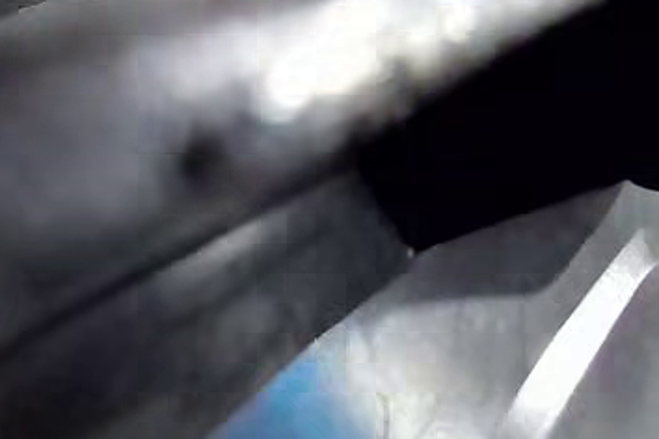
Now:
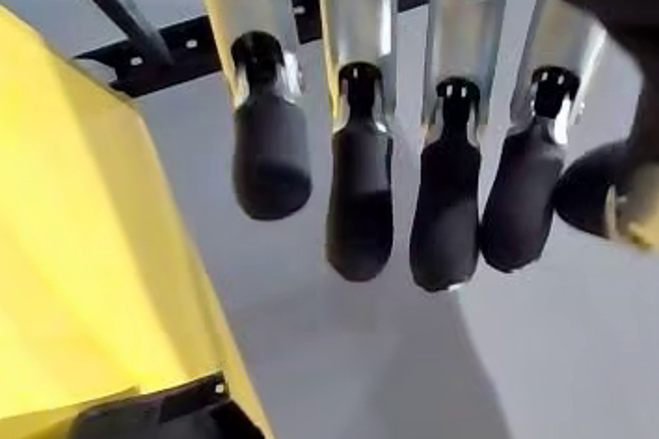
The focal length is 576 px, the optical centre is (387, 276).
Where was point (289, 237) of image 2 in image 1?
hidden
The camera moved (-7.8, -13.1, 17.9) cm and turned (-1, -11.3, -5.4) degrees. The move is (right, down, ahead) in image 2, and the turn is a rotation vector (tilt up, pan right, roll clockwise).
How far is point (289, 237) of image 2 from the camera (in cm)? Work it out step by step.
In image 1: hidden, so can't triangulate
Estimated depth: about 87.7 cm
